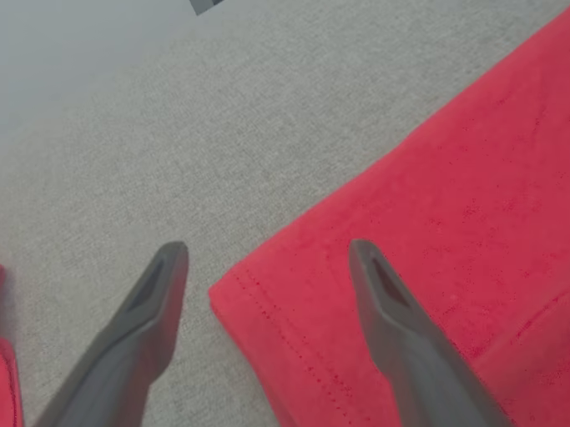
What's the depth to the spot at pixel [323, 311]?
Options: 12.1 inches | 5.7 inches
5.7 inches
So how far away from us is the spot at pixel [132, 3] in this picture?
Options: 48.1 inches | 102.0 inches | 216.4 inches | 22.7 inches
22.7 inches
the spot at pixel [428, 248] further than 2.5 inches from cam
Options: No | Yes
Yes
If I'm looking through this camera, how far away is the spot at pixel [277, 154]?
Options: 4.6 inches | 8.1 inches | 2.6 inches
8.1 inches
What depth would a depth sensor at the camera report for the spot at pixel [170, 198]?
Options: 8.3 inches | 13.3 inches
8.3 inches
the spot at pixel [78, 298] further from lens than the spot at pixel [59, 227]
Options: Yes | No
No
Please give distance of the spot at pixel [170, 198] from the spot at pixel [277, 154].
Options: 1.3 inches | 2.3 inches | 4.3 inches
2.3 inches
